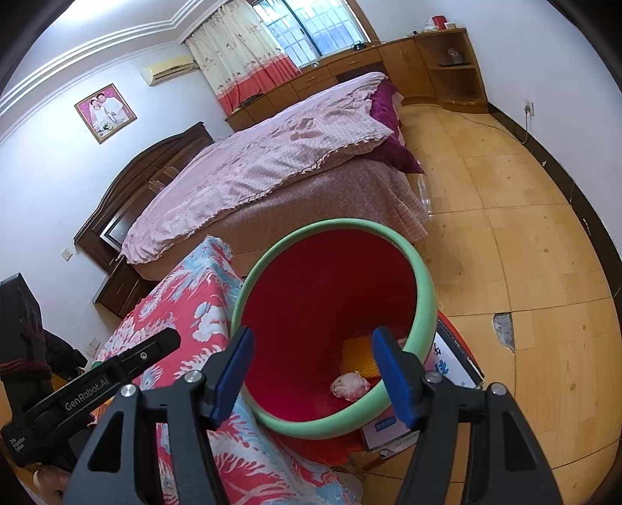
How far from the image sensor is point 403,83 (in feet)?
5.929

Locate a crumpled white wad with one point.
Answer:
[350, 385]

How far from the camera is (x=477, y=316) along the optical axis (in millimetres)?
591

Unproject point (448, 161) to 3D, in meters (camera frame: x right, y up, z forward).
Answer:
(0.797, 0.636, 1.122)

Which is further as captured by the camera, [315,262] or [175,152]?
[175,152]

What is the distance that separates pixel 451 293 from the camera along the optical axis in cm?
68.6

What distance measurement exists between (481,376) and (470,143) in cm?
150.1

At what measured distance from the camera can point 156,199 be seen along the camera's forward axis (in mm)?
1747

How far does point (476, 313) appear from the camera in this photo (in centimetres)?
59.9

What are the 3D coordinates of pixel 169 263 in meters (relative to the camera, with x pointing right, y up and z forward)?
(-0.822, 0.039, 1.203)

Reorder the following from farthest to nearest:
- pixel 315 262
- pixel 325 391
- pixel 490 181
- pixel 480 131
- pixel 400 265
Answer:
pixel 480 131, pixel 490 181, pixel 325 391, pixel 315 262, pixel 400 265

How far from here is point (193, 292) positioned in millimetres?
327

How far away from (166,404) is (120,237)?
7.390ft

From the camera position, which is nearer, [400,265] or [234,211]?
[400,265]

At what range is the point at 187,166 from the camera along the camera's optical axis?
202.4cm

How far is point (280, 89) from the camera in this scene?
2342 mm

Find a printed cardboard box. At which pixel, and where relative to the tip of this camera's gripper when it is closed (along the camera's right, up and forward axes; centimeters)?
(447, 365), offset (22.5, -12.3, 19.9)

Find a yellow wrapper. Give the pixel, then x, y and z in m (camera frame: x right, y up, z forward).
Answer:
(362, 356), at (0.087, -0.151, 0.393)

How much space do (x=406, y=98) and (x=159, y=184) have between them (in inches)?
107.80

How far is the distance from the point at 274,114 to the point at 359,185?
2.794 m
